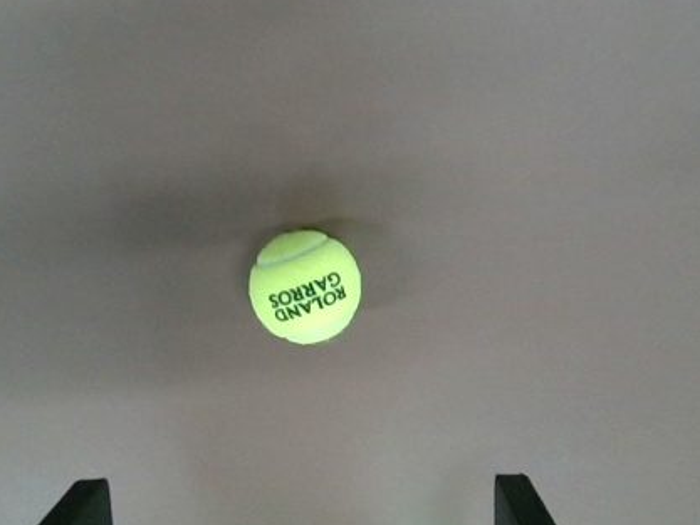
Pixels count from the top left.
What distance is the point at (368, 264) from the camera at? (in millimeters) Roughly 421 mm.
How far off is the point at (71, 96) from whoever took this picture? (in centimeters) I'd say 37.0 cm.
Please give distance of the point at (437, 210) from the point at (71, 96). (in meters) The distance is about 0.226 m.
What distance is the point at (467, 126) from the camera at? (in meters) Maybe 0.376 m.
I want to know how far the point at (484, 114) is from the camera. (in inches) Maybe 14.7 in.
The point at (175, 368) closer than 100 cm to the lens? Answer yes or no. Yes
